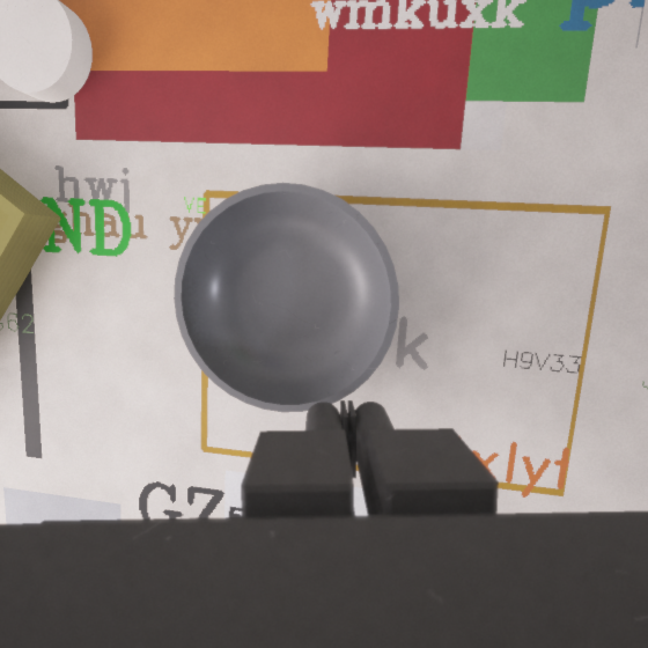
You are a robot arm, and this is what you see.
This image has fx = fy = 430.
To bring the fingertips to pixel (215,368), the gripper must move 52 millimeters left, 20 millimeters up and 15 millimeters forward.
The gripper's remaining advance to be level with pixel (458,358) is 21 millimeters.
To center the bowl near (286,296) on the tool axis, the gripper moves 24 millimeters left and 48 millimeters up.
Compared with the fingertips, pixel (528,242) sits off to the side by 72 millimeters right.
